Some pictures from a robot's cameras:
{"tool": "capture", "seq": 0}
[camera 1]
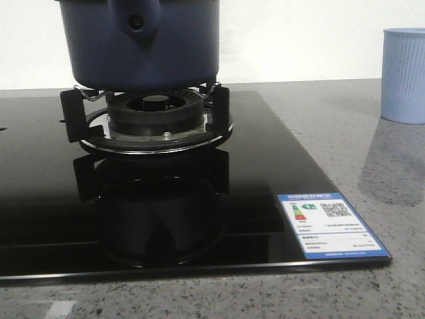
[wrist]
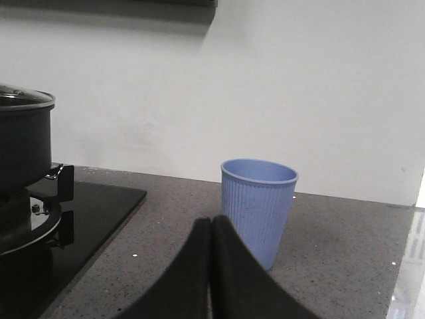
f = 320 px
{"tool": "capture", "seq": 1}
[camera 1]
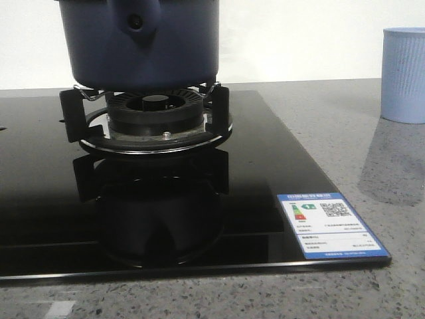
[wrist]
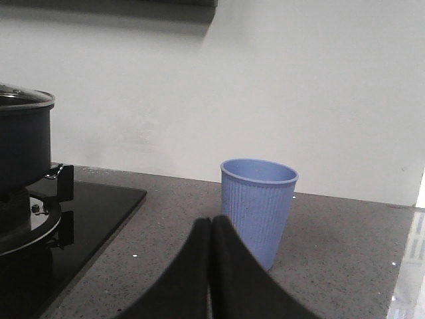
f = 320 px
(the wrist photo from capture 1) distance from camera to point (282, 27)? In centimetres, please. 54.6
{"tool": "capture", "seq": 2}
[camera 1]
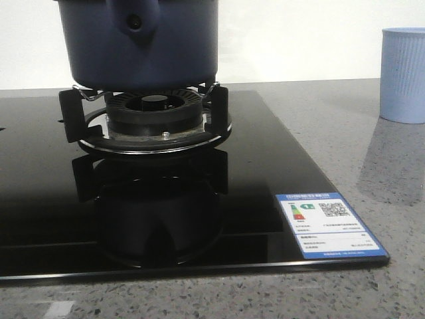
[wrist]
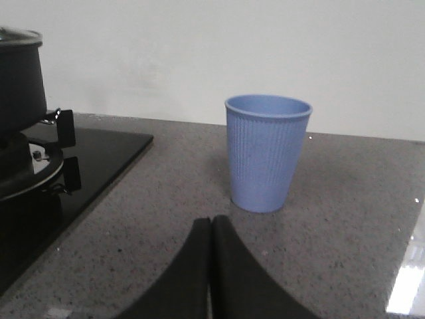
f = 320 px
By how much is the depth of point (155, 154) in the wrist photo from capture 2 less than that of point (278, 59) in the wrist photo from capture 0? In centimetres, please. 10.7
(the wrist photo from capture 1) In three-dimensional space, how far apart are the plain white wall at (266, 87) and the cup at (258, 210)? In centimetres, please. 31.2
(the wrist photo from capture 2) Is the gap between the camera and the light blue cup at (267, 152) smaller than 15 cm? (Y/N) N
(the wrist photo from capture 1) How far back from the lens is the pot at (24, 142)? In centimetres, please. 33.0
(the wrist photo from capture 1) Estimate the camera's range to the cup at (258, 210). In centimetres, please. 31.3
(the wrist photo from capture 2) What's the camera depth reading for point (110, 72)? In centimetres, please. 57.6
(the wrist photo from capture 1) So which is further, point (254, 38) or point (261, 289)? point (254, 38)
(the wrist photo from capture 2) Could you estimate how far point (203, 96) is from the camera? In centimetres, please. 56.8
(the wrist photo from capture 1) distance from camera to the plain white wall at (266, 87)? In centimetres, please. 57.1
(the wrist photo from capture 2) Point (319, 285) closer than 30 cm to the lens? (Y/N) Y
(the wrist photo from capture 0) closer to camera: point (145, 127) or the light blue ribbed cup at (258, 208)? light blue ribbed cup at (258, 208)
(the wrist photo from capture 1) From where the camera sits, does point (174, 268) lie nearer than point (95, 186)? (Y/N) Y
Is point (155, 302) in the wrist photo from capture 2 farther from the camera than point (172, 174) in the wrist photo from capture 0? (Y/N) N
